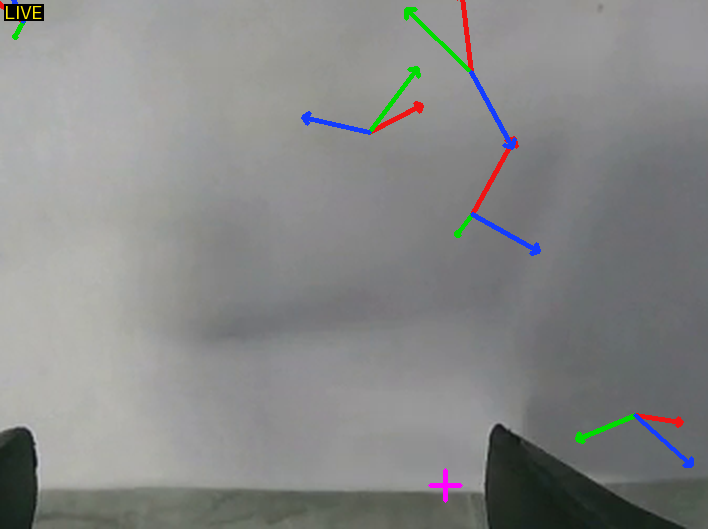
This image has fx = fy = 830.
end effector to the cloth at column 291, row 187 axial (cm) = 4
